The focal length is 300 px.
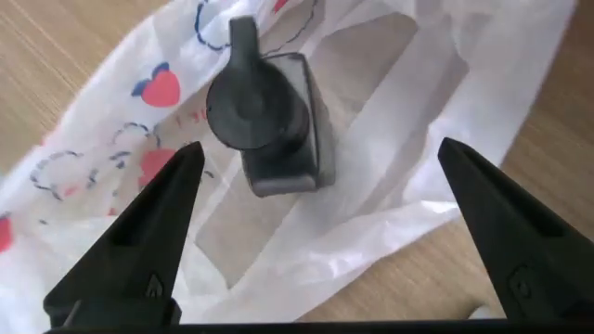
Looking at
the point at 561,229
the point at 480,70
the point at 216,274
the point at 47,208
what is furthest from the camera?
the point at 216,274

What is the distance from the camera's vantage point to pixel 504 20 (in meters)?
0.15

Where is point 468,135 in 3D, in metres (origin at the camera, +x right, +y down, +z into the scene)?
(0.087, -0.015, 0.154)

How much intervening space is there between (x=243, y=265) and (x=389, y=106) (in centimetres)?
15.8

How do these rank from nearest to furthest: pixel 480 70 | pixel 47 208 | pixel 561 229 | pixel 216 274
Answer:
pixel 561 229, pixel 480 70, pixel 47 208, pixel 216 274

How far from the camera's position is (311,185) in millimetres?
130

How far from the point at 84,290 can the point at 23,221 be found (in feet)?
0.55

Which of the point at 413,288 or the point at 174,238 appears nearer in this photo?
the point at 174,238

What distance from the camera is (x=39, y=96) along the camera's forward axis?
0.28 meters

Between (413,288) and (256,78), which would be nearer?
(256,78)

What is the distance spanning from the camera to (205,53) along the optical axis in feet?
0.67

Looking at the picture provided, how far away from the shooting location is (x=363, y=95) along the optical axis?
217 millimetres

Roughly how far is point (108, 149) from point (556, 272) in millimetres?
228

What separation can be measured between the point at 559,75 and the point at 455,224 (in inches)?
4.71

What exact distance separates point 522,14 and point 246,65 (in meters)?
0.14

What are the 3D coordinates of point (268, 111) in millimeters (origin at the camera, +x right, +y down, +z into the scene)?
(-9, -17, 95)

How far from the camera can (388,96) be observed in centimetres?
21.2

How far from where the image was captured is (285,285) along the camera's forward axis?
17.8 centimetres

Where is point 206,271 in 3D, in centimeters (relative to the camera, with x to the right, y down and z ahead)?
(-7.0, 8.1, 23.3)

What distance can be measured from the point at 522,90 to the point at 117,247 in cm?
18.0

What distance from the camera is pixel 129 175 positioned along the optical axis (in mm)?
238

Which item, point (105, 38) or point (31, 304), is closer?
point (31, 304)

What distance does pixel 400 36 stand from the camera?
21.1 centimetres
